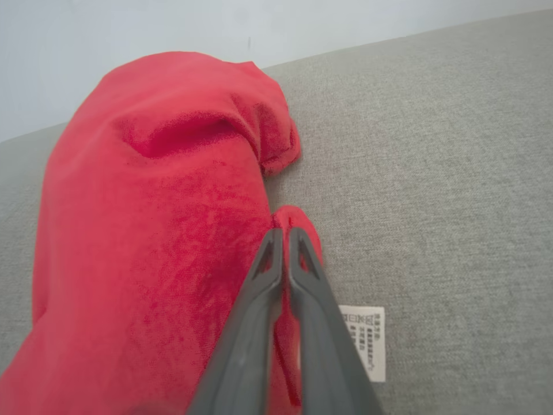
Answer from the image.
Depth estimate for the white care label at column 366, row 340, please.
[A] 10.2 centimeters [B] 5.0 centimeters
A
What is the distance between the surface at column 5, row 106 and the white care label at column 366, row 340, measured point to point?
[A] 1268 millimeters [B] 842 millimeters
B
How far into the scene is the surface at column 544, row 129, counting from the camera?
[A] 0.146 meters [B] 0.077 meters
A
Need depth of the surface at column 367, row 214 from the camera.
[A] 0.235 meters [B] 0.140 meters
B
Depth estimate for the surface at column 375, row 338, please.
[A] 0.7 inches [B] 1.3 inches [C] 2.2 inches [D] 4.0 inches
D
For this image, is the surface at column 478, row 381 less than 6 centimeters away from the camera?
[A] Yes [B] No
B
